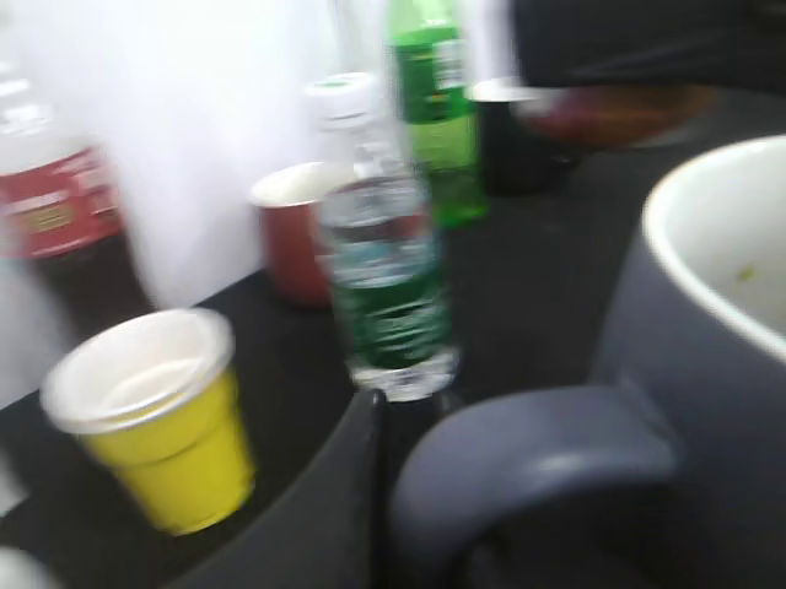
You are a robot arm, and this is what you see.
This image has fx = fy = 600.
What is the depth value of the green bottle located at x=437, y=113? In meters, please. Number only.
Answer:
0.432
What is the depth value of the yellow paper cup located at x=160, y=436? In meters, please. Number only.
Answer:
0.235
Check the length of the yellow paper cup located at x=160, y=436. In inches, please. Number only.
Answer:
3.7
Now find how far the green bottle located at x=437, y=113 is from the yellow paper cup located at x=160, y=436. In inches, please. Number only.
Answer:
11.5
